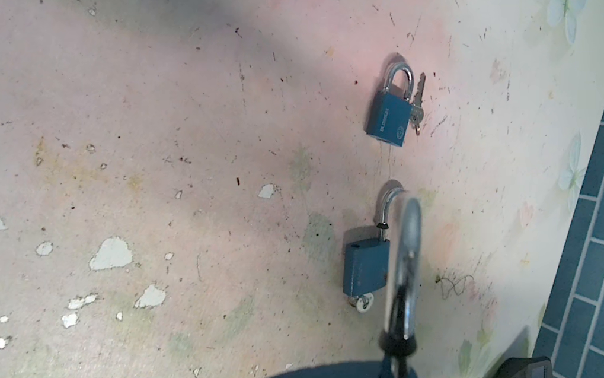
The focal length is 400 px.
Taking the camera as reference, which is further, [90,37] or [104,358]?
[104,358]

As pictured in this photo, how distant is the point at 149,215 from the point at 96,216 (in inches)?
1.05

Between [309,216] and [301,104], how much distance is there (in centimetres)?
8.0

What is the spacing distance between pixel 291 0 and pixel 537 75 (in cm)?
35.1

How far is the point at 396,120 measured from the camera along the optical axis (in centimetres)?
32.2

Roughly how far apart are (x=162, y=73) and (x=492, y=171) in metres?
0.368

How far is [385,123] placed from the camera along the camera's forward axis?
0.315 metres

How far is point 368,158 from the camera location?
0.331 m

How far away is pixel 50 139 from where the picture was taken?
8.29 inches

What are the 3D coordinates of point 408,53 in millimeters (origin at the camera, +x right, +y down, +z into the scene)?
(93, -109, 333)

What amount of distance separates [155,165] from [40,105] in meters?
0.061

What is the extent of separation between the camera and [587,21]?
50.4 centimetres

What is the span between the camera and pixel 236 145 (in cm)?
26.4

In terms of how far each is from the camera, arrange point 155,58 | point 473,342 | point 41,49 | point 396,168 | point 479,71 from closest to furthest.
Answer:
point 41,49 < point 155,58 < point 396,168 < point 479,71 < point 473,342

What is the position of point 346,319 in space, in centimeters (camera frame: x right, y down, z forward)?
(4.1, 10.7, 35.3)

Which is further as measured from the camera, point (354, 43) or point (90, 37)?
point (354, 43)

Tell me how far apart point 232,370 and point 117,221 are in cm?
13.3

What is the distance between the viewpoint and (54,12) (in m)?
0.201

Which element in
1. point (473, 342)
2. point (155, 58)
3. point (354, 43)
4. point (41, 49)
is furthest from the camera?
point (473, 342)

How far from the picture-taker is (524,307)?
0.555m

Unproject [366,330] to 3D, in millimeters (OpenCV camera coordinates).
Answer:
(62, 122, 369)

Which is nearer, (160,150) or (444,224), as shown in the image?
(160,150)

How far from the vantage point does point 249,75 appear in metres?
0.259
